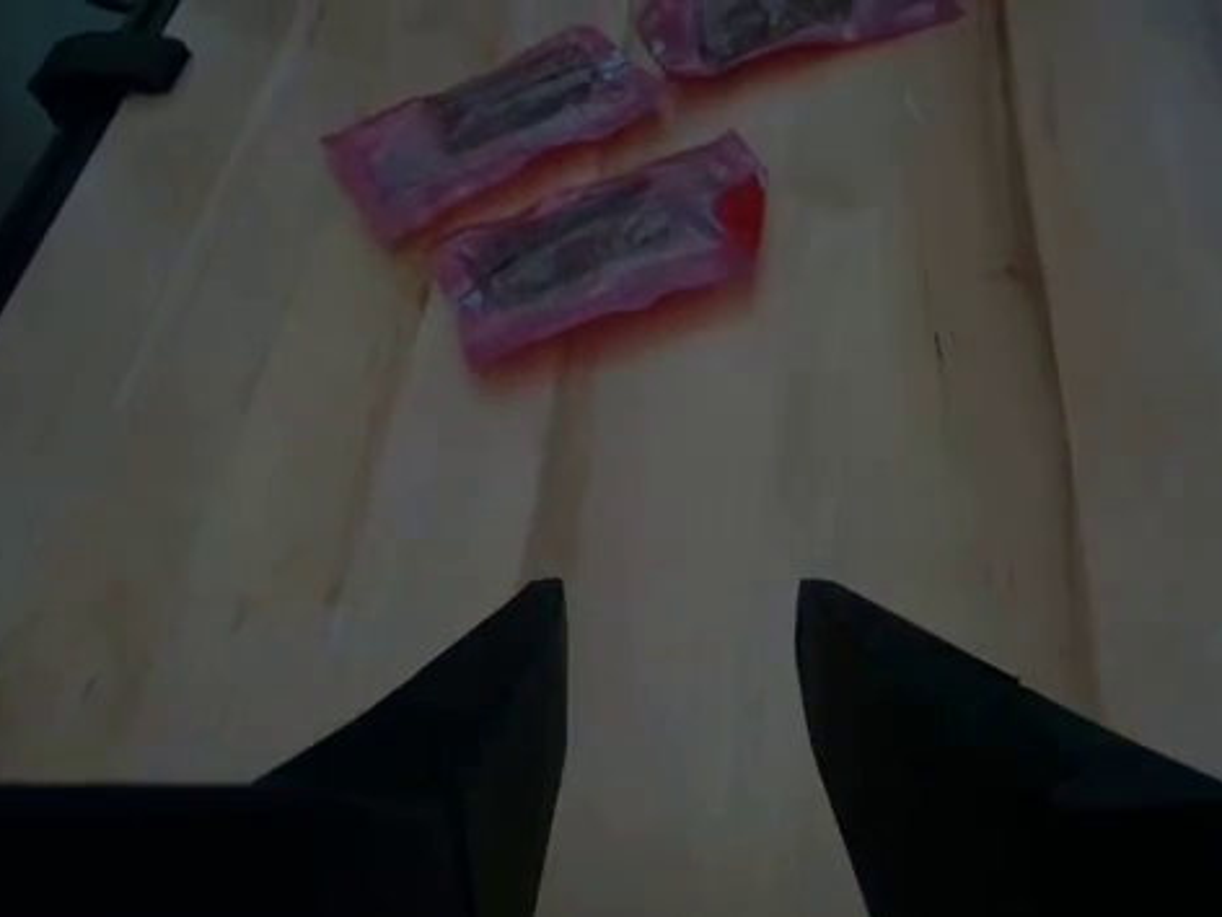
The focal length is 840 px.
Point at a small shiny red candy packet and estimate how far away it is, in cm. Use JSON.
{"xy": [640, 237], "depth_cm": 25.8}
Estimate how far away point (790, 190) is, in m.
0.269
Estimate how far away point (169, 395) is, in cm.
25.6
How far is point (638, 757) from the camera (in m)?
0.192
